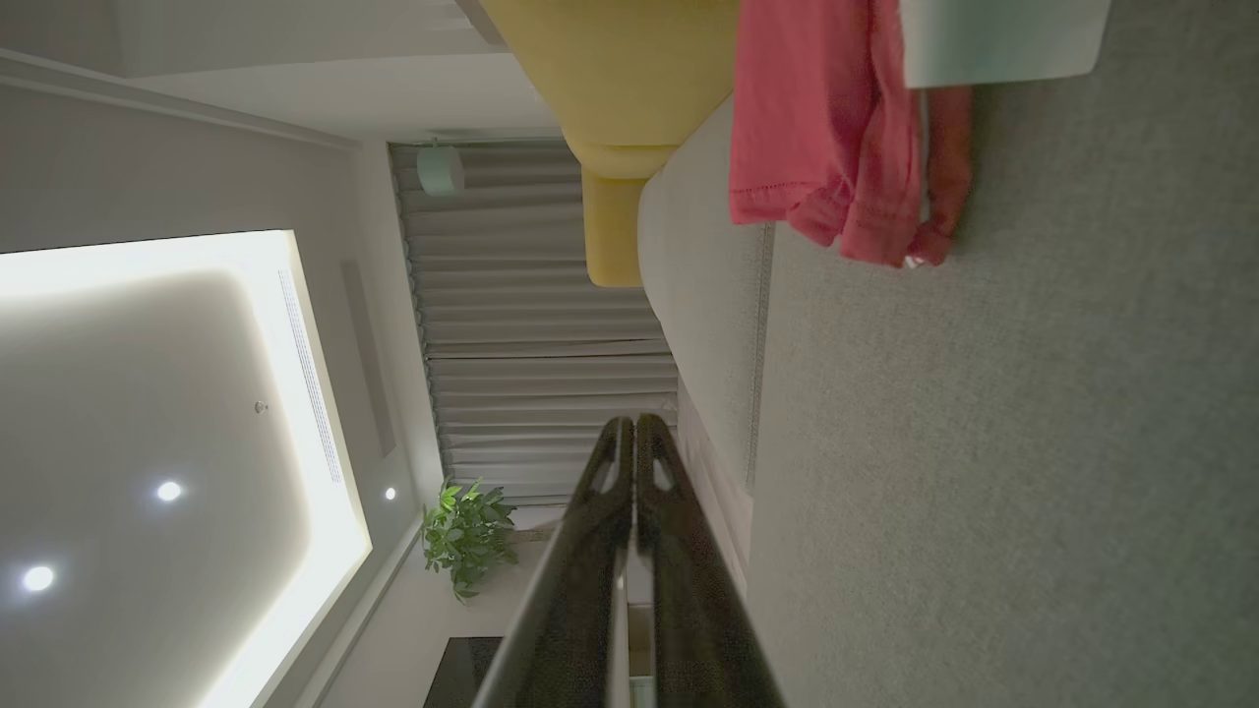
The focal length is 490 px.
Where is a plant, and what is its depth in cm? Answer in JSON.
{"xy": [467, 535], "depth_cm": 328.1}
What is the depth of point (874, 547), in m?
0.22
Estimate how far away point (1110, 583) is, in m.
0.11
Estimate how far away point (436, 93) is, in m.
2.02
